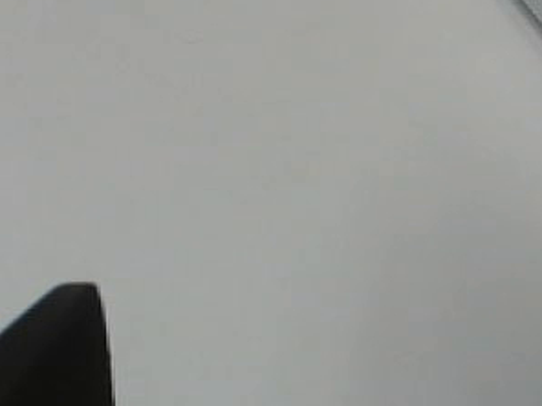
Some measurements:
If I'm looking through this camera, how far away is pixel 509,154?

approx. 0.422 m

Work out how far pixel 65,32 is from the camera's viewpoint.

approx. 0.510 m

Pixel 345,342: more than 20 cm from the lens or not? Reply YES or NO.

YES

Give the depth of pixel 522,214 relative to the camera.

approx. 0.402 m

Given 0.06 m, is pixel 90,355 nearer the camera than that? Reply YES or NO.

NO

